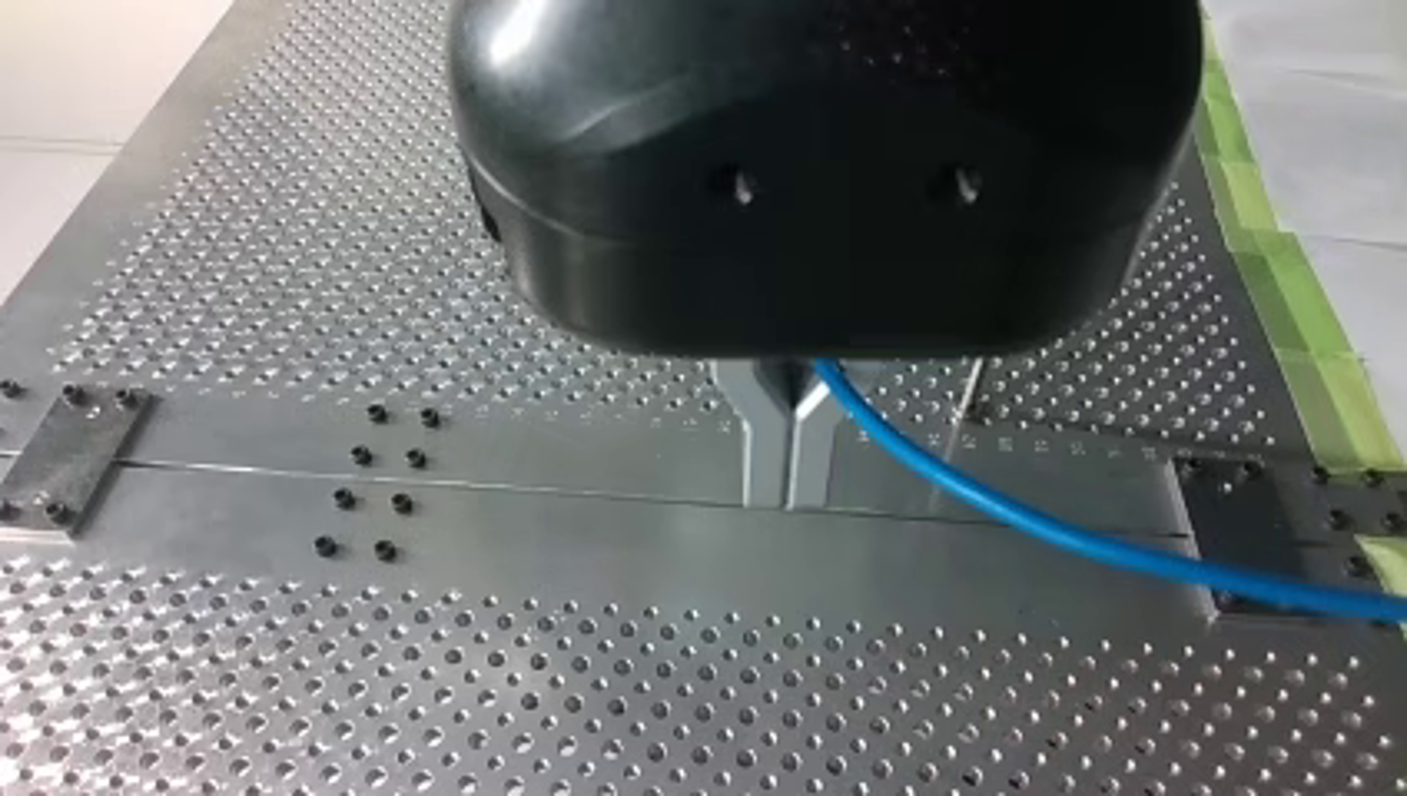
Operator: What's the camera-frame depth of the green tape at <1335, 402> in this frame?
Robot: 59.9 cm
